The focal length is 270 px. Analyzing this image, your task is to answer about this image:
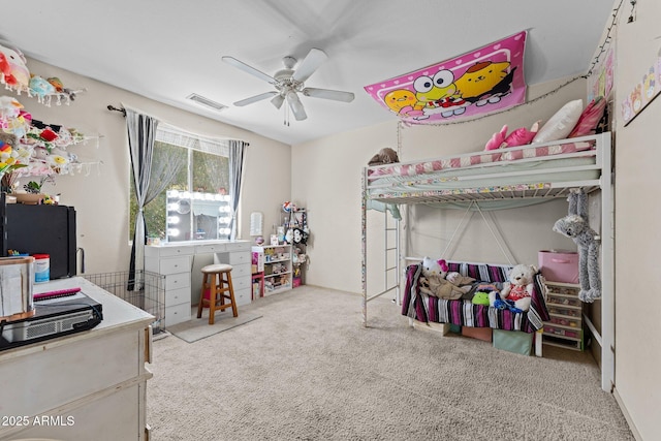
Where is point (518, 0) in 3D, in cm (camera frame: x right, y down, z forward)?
(128, -150, 187)

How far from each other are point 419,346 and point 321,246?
2627mm

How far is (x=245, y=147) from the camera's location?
4.52 metres

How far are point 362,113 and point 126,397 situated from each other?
12.2ft

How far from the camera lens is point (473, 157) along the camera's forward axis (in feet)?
7.93

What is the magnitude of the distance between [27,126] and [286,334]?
2.69 metres

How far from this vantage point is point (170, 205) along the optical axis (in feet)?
12.3

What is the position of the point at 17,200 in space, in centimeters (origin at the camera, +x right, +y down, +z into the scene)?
(-195, -12, 171)

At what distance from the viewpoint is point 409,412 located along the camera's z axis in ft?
5.67

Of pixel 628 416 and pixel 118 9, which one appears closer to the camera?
pixel 628 416

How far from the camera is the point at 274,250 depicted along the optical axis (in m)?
4.78

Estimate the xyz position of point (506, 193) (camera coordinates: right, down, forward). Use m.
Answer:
(1.75, -0.27, 2.74)

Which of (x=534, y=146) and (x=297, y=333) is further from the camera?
(x=297, y=333)

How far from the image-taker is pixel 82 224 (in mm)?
2924

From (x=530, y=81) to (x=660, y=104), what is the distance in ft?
6.70

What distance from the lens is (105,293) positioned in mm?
1438

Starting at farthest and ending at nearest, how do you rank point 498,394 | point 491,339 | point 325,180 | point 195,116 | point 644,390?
point 325,180
point 195,116
point 491,339
point 498,394
point 644,390

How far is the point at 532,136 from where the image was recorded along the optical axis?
233cm

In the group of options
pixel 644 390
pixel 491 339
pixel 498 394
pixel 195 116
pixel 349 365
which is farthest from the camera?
pixel 195 116

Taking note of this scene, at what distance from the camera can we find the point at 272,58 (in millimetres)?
2572

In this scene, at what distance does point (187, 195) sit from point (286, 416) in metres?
3.25

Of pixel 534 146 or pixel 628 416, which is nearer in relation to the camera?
pixel 628 416

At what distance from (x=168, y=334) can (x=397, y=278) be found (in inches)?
115
